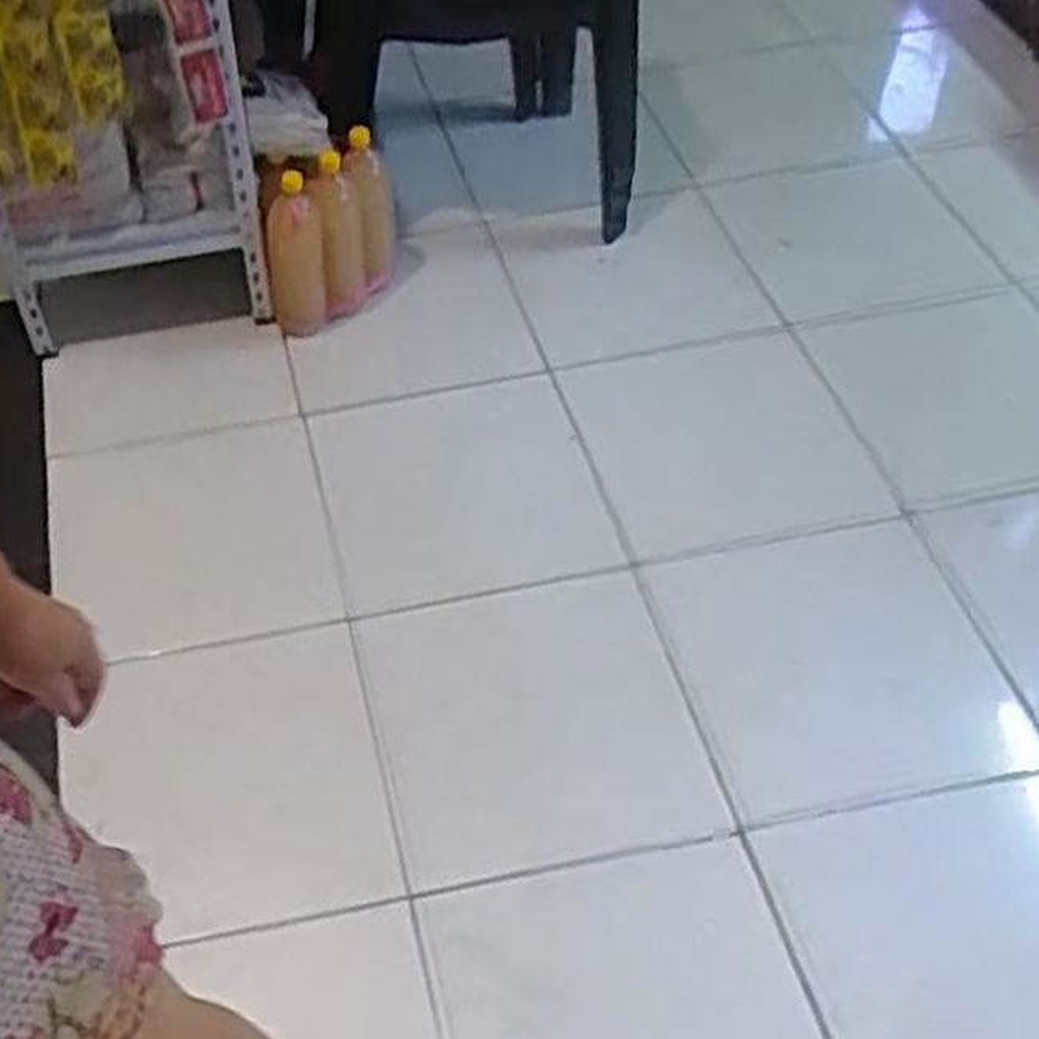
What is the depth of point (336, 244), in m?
1.780
